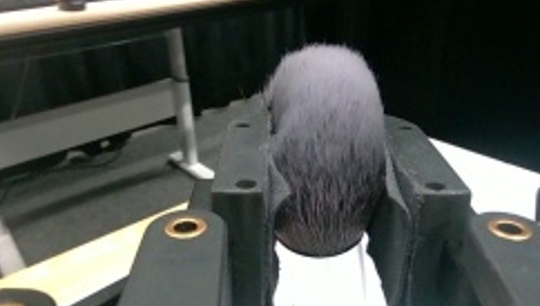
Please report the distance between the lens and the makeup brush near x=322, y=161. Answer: 94 mm from the camera.
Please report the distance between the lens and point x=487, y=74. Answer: 1161 mm from the camera.
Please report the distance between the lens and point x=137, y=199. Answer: 1832 mm from the camera.
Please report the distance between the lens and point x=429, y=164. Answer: 92 mm from the camera.
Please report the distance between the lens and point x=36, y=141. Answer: 1650 mm from the camera.
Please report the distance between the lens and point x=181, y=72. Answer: 1814 mm from the camera.
